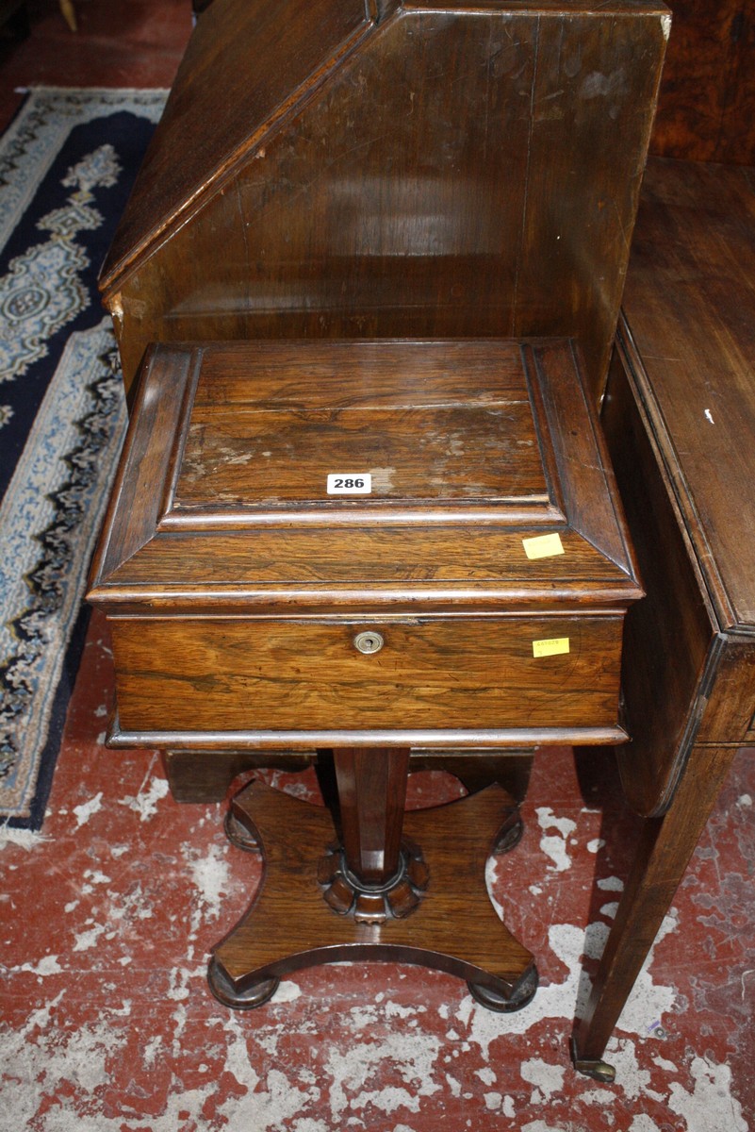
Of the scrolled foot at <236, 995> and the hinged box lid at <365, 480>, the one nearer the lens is the hinged box lid.
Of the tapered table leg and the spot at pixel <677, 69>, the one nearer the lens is the tapered table leg.
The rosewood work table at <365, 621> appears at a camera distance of 1.34 metres.
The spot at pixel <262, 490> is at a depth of 1.39 metres.
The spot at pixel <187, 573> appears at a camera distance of 1.33 metres.
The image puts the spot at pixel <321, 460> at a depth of 1.41 metres.
